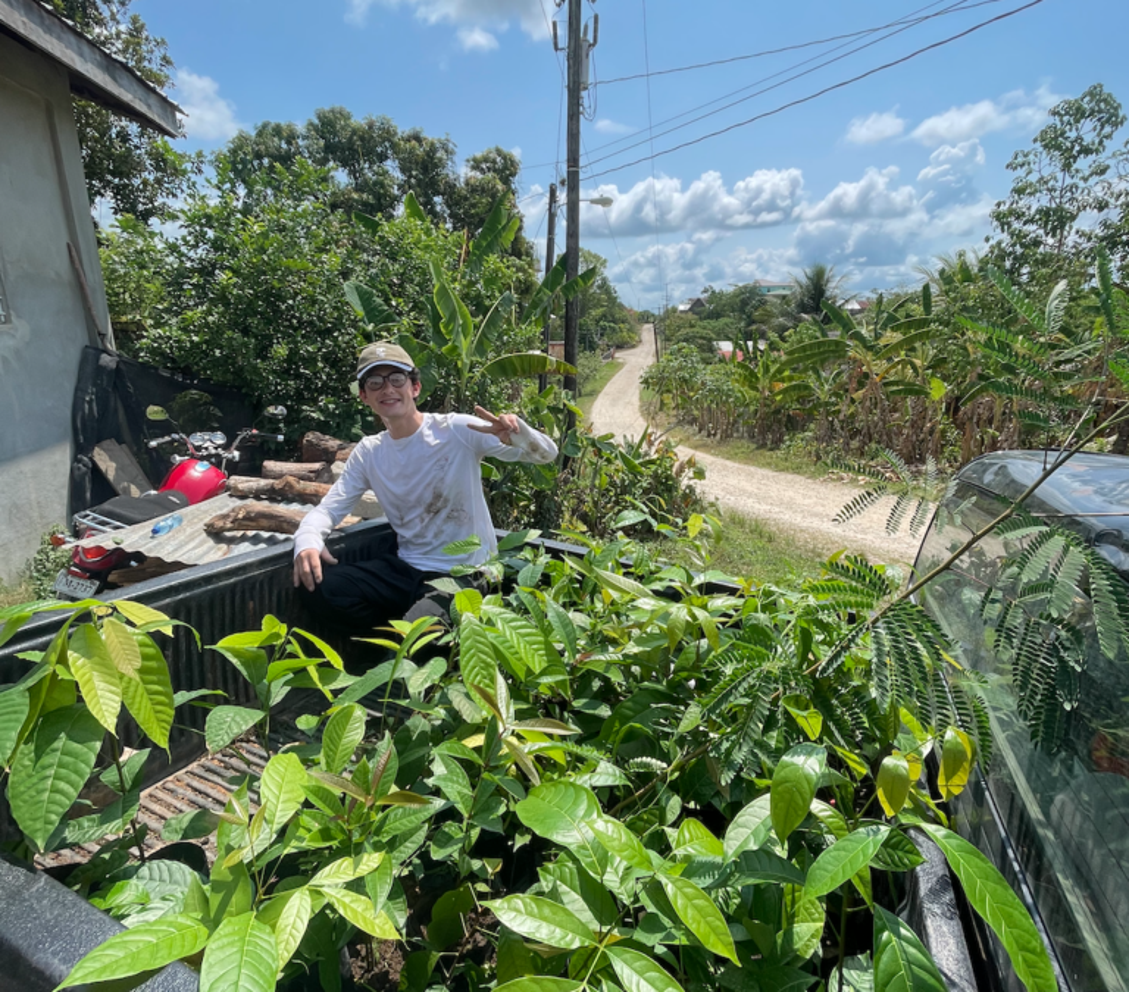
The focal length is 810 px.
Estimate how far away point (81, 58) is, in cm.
454.4
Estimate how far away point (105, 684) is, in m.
1.372
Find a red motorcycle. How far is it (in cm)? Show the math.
Pixel: (152, 506)
Opposite edges: (55, 588), (281, 406)
Apparent size = √((281 − 55)² + (588 − 406)²) = 290 px
Real size ≈ 146.0 cm
Distance from the camera = focal length × real size ÷ apparent size = 810 × 146.0 ÷ 290 = 407.8 cm
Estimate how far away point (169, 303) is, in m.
5.704
